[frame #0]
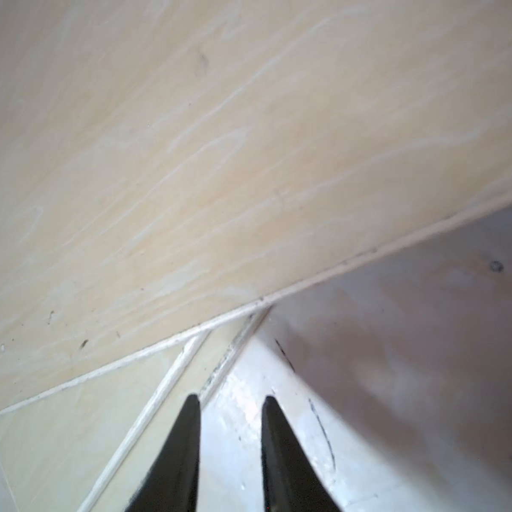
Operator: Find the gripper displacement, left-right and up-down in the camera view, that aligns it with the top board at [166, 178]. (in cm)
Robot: 2.3 to the left / 6.2 up
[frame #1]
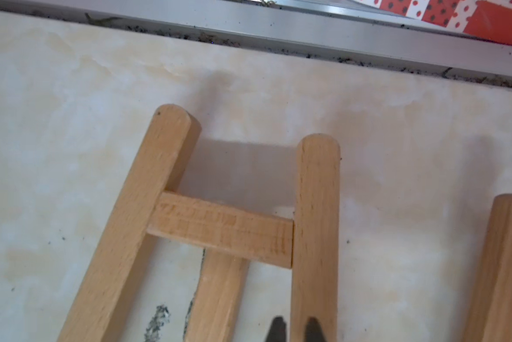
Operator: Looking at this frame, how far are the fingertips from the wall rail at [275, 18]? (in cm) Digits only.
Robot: 17.5
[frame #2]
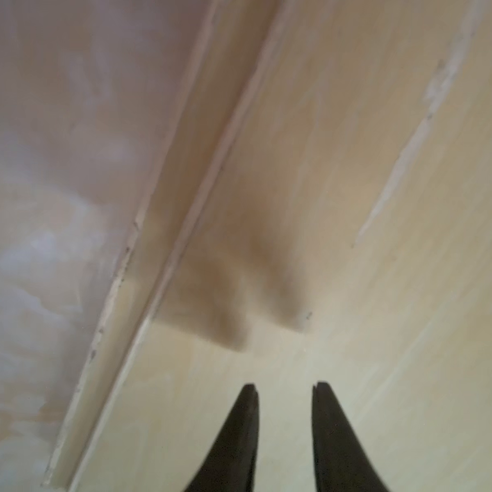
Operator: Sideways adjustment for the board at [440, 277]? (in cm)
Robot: 6.2 to the right
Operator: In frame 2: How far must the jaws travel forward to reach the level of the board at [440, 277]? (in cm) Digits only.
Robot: 2.9
